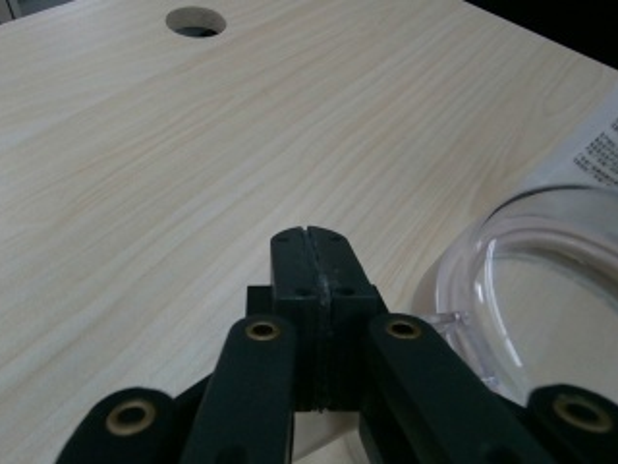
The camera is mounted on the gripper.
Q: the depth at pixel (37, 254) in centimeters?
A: ~19.0 cm.
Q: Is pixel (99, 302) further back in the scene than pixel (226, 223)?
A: Nope.
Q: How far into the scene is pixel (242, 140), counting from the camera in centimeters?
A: ~26.4 cm.
